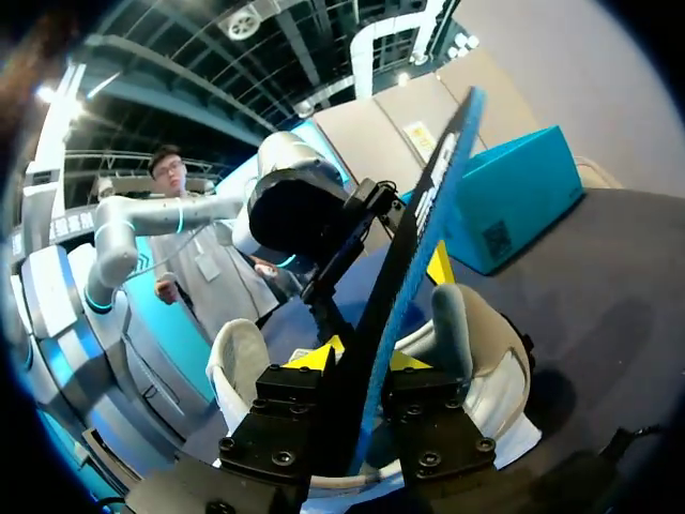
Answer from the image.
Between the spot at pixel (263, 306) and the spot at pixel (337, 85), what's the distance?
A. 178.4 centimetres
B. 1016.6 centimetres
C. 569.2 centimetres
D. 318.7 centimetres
C.

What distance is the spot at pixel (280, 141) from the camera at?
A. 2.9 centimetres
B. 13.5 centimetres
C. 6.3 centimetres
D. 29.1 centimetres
D.

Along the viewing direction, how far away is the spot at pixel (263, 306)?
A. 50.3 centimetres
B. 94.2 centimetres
B.

